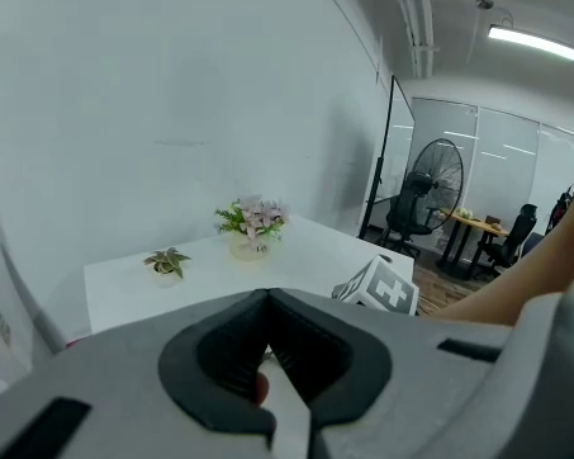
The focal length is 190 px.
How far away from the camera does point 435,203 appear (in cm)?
239.3

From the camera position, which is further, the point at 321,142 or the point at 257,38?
the point at 321,142

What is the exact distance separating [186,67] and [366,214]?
1.31 m

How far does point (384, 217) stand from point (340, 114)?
89.53 inches

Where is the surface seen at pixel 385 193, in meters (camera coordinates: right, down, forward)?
(0.821, -0.277, 1.492)

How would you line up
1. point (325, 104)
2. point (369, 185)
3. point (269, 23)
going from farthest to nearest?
point (369, 185) > point (325, 104) > point (269, 23)

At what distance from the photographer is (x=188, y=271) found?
0.45 m

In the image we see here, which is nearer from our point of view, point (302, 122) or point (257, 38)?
point (257, 38)

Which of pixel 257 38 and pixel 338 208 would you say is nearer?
pixel 257 38

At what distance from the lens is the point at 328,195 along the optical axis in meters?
1.47

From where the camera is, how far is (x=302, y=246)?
2.321 ft

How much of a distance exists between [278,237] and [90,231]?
0.52 meters

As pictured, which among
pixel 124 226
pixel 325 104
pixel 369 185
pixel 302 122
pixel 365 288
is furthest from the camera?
pixel 369 185

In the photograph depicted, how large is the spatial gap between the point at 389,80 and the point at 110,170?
3.25 metres

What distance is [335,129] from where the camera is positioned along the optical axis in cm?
122.1

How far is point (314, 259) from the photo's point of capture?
0.64m

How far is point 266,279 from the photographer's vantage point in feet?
1.63

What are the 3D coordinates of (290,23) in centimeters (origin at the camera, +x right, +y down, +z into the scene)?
(4.8, -93.8, 58.1)

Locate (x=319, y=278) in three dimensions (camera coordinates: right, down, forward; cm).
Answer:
(9.4, 13.9, 54.7)

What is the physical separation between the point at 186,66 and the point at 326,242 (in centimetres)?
78.7

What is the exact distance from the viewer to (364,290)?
0.559ft

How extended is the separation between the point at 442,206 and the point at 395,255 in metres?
2.42

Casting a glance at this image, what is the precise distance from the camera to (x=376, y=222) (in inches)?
123.49
